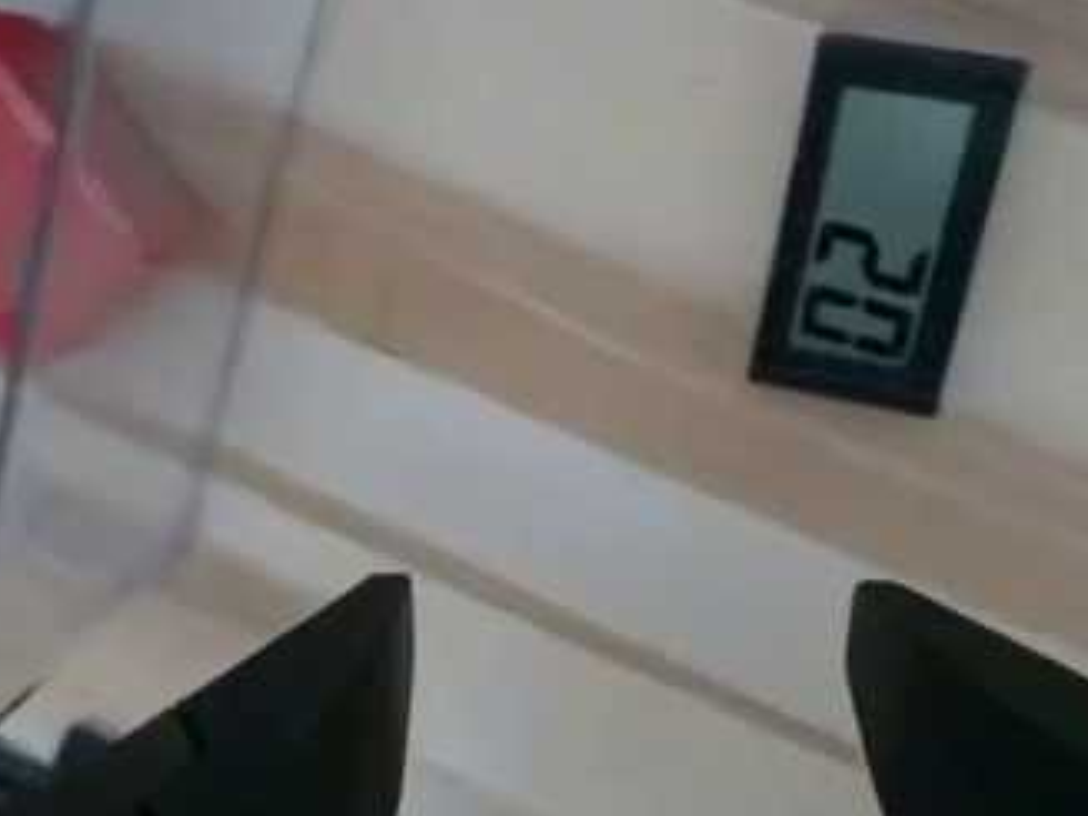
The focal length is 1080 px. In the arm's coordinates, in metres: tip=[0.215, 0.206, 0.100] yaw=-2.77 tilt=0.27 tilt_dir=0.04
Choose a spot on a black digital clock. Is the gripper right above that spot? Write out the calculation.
Black digital clock: at (913, 104)
Going straight down, the gripper lands at: (731, 382)
Offset right in the image ≈ 0.029 m
Offset up in the image ≈ 0.053 m
Image right, in the arm's axes = (cos(yaw), sin(yaw)) = (cos(-2.77), sin(-2.77)) = (-0.932, -0.363)
Image up, in the arm's axes = (-sin(yaw), cos(yaw)) = (0.363, -0.932)
Move = offset right * image right + offset up * image up = 0.029 * (-0.932, -0.363) + 0.053 * (0.363, -0.932) = (-0.008, -0.060) m
New position = tip + move = (0.215, 0.206) + (-0.008, -0.060) = (0.207, 0.146) m
Length of the move = sqrt((-0.008)^2 + (-0.060)^2) = 0.061 m
Lined up (within 0.02 m)? 0.061 >= 0.02, so no
